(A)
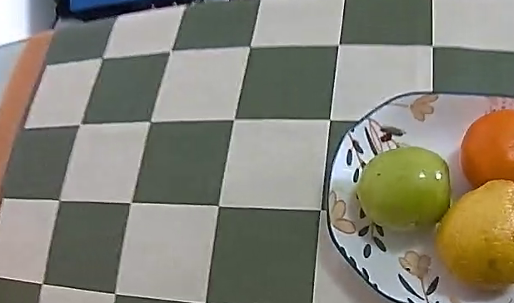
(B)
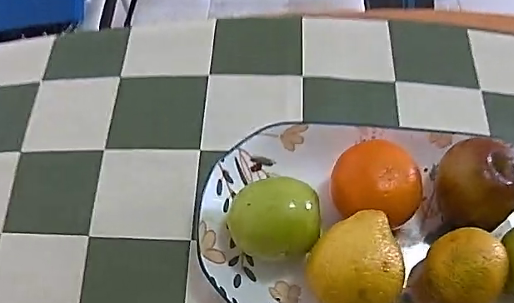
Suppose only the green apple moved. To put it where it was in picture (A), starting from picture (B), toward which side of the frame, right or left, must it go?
right
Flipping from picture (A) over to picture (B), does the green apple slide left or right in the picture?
left
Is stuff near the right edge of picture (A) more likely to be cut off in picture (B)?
no
